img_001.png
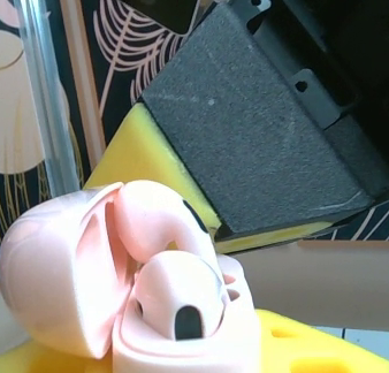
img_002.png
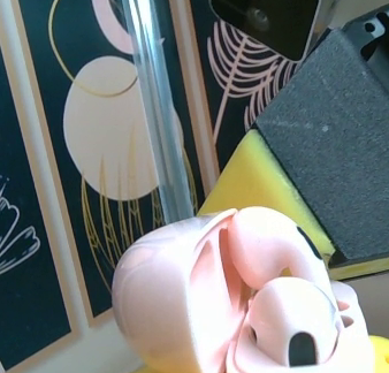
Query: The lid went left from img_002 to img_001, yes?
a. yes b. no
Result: a
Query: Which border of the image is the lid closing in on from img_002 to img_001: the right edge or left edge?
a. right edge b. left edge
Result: b
